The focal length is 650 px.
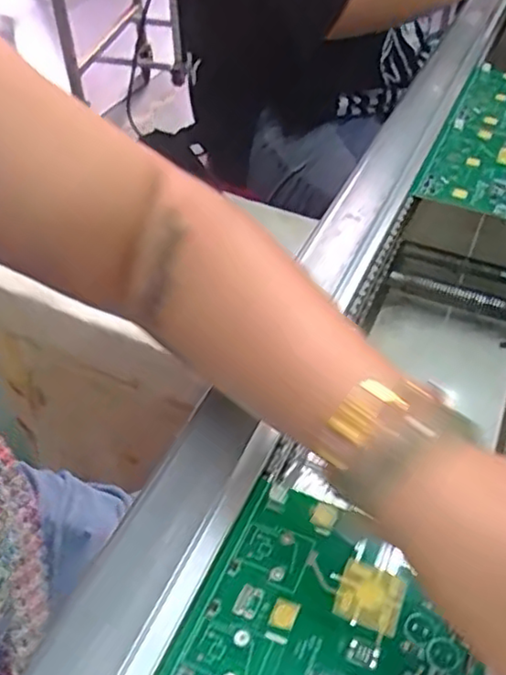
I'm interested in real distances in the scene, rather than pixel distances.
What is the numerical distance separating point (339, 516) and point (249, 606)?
2.40 inches

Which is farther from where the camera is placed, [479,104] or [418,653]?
[479,104]

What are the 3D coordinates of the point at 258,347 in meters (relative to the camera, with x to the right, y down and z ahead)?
(0.003, 0.004, 0.283)

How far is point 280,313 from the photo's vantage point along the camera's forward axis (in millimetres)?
281

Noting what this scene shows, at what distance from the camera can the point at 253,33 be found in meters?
0.882

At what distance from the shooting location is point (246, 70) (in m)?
0.941

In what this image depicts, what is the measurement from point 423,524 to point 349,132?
2.700ft

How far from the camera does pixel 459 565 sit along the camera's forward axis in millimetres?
198

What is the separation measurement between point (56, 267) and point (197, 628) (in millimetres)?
179

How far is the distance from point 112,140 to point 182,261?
67mm

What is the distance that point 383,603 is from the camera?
0.923 feet

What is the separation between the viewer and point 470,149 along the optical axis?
0.564 metres

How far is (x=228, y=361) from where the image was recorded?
0.291m

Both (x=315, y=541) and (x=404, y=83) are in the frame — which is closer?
(x=315, y=541)

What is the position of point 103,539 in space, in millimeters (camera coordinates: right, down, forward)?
(-101, 138, 448)

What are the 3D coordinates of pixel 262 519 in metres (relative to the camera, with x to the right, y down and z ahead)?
(0.005, 0.089, 0.313)

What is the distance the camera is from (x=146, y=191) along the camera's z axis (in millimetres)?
313

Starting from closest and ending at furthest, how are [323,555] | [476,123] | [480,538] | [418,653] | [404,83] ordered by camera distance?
[480,538]
[418,653]
[323,555]
[476,123]
[404,83]

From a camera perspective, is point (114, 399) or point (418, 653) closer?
point (418, 653)

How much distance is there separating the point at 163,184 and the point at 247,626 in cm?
20.7

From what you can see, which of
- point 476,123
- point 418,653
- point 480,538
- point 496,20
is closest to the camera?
point 480,538

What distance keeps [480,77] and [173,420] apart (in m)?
0.505

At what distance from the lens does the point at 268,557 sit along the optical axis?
0.298m
